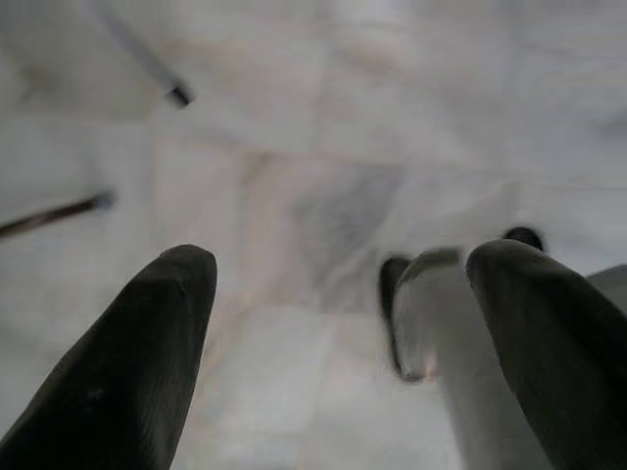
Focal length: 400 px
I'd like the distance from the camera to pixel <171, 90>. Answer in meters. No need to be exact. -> approximately 0.72 m
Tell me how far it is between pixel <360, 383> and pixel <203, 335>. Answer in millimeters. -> approximately 618 mm
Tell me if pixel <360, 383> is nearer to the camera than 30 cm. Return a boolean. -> false
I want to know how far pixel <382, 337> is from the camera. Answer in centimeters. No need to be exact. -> approximately 65 cm
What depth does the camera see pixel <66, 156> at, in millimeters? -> approximately 844 mm
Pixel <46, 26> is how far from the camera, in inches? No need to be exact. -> approximately 34 in
